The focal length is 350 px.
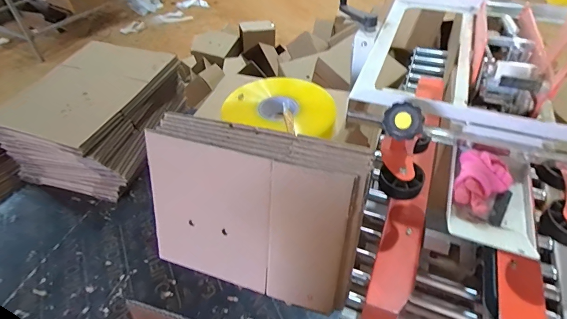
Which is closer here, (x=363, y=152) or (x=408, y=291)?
(x=363, y=152)

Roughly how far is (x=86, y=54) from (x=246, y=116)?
0.666m

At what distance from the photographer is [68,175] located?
107.5 cm

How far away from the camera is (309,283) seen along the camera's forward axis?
27.50 inches

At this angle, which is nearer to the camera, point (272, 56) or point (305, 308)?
point (305, 308)

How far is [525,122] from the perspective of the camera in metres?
0.594

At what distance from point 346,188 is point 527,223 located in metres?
0.293

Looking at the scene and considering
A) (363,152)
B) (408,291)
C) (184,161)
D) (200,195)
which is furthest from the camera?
(200,195)

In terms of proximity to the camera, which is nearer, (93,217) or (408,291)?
(408,291)

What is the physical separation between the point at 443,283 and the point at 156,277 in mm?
673

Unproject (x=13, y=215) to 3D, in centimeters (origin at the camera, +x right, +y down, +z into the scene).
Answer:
(-73.5, 15.3, 94.9)

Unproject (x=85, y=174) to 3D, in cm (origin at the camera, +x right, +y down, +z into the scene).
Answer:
(-61.3, 4.5, 107.9)

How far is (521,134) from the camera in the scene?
0.600 m

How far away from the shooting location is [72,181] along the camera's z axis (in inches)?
42.76

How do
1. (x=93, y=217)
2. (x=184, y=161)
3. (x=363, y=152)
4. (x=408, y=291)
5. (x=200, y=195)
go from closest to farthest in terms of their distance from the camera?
(x=363, y=152) → (x=408, y=291) → (x=184, y=161) → (x=200, y=195) → (x=93, y=217)

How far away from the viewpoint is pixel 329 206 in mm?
598

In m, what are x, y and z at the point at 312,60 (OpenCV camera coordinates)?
(0.122, -0.418, 1.450)

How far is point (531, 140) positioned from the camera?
0.598 m

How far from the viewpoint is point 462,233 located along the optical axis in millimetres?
522

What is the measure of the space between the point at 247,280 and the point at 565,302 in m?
0.726

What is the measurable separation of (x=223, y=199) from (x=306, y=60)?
2.759 ft

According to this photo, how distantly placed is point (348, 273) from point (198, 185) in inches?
15.32

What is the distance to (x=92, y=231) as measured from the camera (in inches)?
36.03
